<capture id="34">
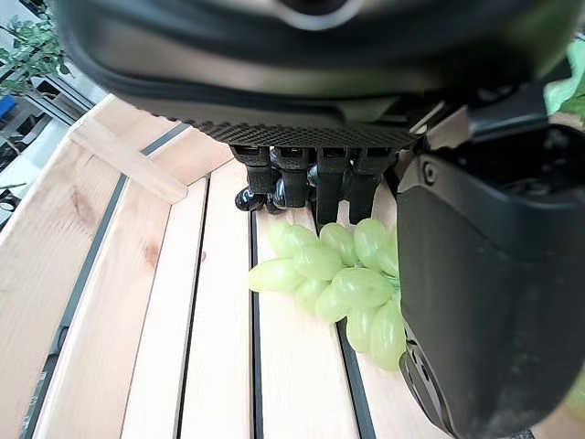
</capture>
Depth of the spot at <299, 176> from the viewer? 5.8 inches
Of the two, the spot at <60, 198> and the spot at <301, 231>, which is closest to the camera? the spot at <301, 231>
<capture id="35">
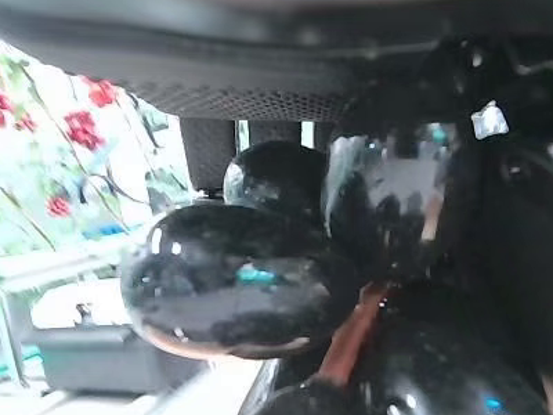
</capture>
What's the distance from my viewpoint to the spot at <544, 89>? 2.4 inches
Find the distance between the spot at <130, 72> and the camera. 2.5 inches
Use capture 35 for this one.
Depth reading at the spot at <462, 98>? 2.5 inches
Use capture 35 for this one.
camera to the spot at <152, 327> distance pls 2.5 inches
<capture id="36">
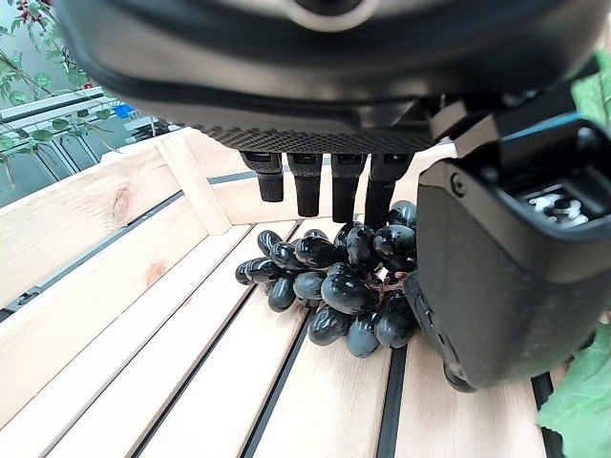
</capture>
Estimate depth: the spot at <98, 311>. 10.9 inches
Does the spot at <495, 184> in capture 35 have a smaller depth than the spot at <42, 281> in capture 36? yes
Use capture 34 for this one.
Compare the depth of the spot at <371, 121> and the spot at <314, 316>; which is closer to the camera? the spot at <371, 121>
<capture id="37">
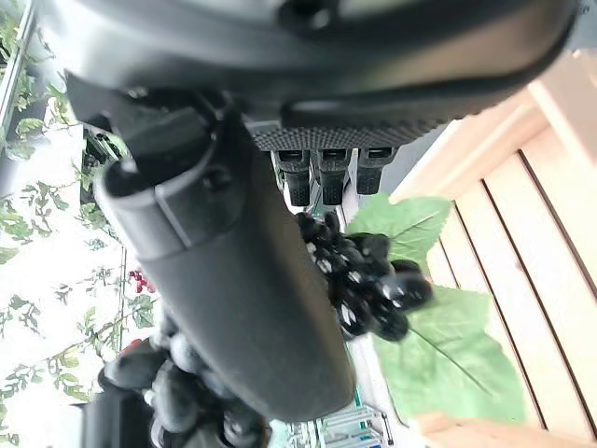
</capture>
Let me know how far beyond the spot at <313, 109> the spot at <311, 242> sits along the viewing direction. 4.5 inches
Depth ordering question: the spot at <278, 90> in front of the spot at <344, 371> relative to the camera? yes
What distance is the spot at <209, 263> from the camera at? 2.5 inches
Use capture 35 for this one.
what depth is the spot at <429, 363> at 2.4 inches
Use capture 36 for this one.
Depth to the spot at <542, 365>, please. 3.1 inches
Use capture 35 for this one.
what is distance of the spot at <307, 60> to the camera 2.4 inches
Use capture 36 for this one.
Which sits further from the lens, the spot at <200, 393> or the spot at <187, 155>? the spot at <187, 155>
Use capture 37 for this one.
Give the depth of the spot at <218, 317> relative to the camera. 2.8 inches
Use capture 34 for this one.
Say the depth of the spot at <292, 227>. 7.8 inches
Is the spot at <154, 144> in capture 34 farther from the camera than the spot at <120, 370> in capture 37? yes
